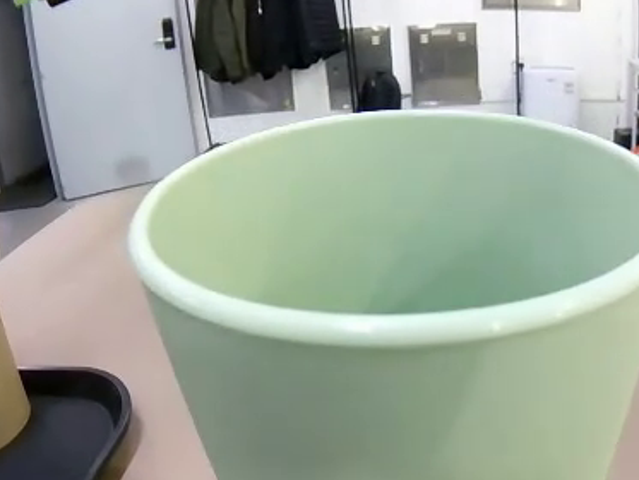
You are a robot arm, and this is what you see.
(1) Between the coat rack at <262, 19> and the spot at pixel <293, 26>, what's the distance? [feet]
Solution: 0.6 feet or so.
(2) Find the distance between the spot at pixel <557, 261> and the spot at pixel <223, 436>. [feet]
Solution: It comes to 0.2 feet.
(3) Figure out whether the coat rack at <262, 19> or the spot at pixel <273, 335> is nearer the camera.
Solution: The spot at pixel <273, 335> is closer.
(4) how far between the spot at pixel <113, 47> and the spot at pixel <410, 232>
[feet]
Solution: It comes to 14.1 feet.
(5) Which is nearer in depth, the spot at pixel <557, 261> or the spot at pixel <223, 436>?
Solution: The spot at pixel <223, 436> is nearer.
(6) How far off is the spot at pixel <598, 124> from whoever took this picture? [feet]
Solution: Approximately 11.9 feet.
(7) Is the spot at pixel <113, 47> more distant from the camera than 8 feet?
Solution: Yes
